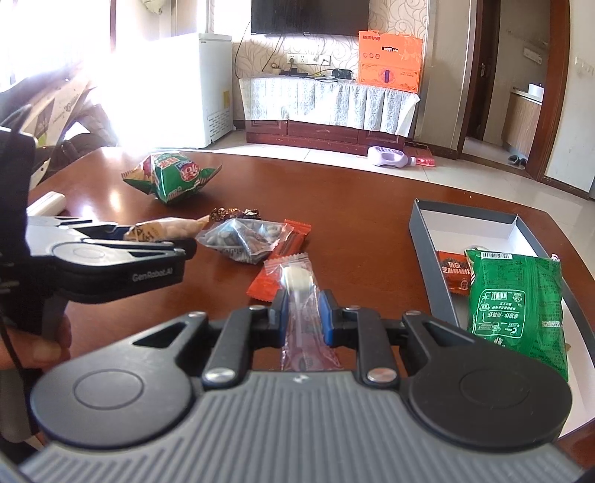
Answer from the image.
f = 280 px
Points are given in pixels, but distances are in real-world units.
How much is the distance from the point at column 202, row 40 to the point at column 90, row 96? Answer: 0.962 metres.
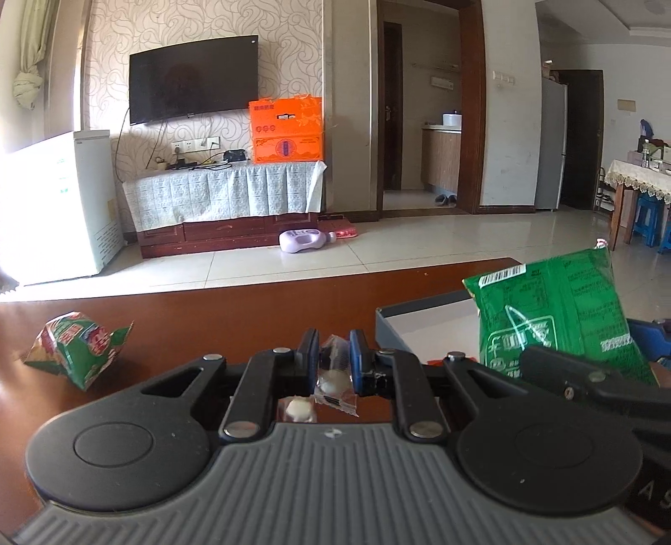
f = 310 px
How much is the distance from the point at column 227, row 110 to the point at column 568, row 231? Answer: 3.059 metres.
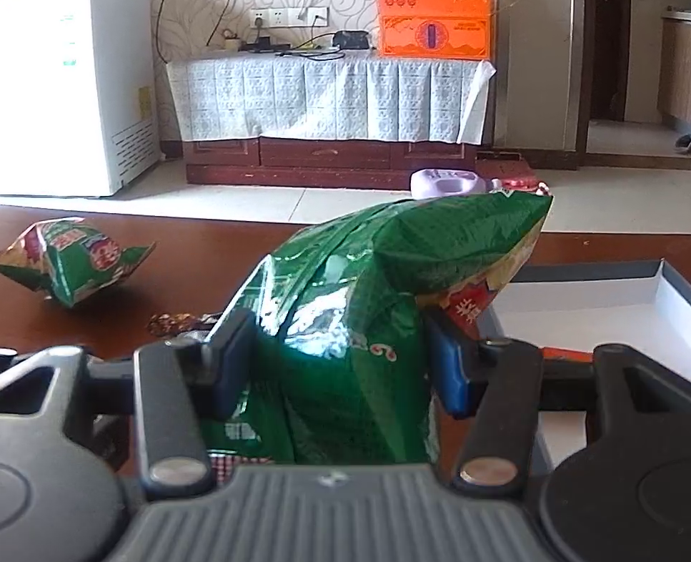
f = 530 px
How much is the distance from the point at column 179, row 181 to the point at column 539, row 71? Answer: 1.670 metres.
